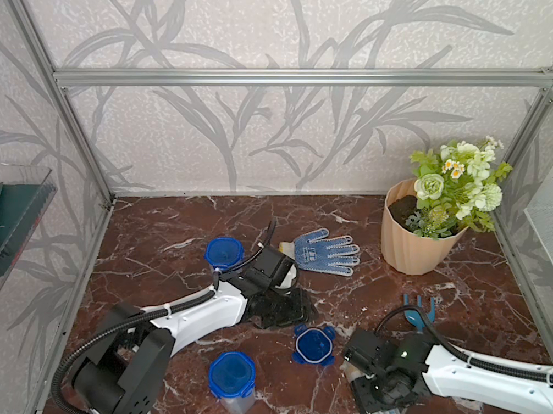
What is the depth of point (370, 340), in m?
0.67
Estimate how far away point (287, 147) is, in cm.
115.3
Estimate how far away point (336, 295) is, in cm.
101.3
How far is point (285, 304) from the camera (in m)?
0.79
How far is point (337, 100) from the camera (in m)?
1.04
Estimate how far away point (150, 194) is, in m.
1.25
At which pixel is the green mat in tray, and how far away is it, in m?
(12, 210), 0.775 m
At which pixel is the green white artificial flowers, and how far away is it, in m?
(457, 185), 0.873 m
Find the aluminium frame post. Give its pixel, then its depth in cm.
(40, 46), 88.7 cm
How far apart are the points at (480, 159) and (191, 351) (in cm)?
75.9
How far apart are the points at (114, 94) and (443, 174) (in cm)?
81.1
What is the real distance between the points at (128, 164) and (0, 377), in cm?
62.4
